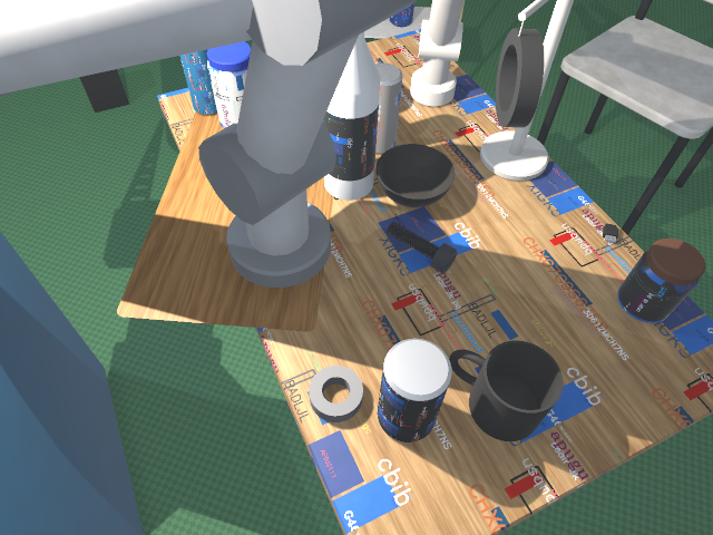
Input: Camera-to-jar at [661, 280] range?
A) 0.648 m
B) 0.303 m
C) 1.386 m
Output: A)
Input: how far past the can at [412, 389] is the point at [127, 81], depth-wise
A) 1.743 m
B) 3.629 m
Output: A)
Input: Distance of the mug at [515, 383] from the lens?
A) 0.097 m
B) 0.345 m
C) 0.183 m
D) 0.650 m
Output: D)
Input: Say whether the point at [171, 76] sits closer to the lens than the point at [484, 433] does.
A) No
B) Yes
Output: A)
